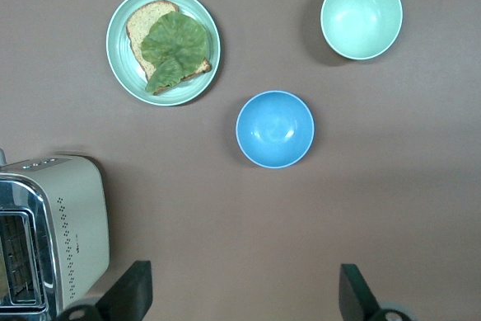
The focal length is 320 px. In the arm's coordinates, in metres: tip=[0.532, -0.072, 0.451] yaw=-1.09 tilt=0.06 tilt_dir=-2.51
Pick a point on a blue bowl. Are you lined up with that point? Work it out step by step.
Blue bowl: at (275, 124)
Spot straight below the gripper: (258, 161)
Gap right in the image: about 0.032 m
Gap up in the image: about 0.067 m
Image right, in the arm's axes = (cos(yaw), sin(yaw)) = (cos(-1.09), sin(-1.09)) = (0.462, -0.887)
Image up, in the arm's axes = (-sin(yaw), cos(yaw)) = (0.887, 0.462)
Move = gap right * image right + gap up * image up = 0.032 * (0.462, -0.887) + 0.067 * (0.887, 0.462) = (0.074, 0.003) m
Goal = tip + move = (0.532, -0.072) + (0.074, 0.003) = (0.606, -0.069) m
Distance to move = sqrt(0.074^2 + 0.003^2) = 0.074 m
Lined up (within 0.02 m)? 0.074 >= 0.02, so no
